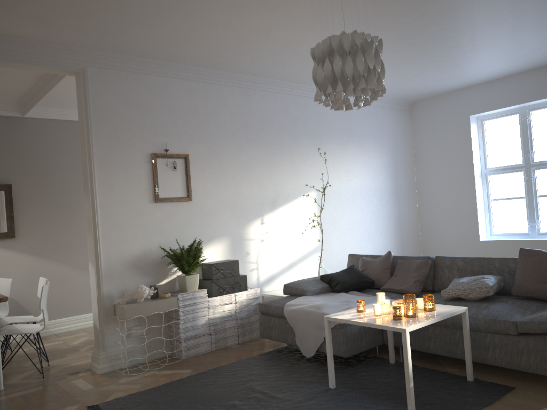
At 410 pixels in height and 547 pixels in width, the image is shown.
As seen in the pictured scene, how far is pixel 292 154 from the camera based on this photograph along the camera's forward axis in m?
5.62

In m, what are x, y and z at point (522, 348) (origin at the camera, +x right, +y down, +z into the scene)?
(1.61, 0.88, 3.06)

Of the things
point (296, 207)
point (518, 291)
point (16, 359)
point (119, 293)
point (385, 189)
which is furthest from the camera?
point (385, 189)

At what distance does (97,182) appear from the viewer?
415cm

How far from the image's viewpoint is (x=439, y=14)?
392 centimetres

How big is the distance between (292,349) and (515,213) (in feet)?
12.7

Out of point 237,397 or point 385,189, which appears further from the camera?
point 385,189

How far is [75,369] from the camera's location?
4.24 meters

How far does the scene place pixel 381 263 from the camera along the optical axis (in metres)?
4.75

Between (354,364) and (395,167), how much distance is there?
3804 mm

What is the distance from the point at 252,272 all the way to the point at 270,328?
930mm

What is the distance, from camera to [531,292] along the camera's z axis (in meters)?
3.58

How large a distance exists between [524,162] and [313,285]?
3.54m

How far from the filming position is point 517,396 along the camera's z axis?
2.92 metres

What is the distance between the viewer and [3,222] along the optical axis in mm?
5544

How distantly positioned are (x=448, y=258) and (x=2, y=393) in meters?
3.94

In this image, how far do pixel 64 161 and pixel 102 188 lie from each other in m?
2.22

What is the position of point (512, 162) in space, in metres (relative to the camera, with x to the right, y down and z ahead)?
(3.18, -0.67, 6.33)

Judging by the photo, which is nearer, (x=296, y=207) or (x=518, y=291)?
(x=518, y=291)

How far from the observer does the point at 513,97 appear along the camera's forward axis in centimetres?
602

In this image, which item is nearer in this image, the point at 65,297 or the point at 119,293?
the point at 119,293

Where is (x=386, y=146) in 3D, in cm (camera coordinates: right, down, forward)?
(162, -95, 678)

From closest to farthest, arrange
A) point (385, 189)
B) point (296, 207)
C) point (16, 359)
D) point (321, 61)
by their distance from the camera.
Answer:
point (321, 61)
point (16, 359)
point (296, 207)
point (385, 189)
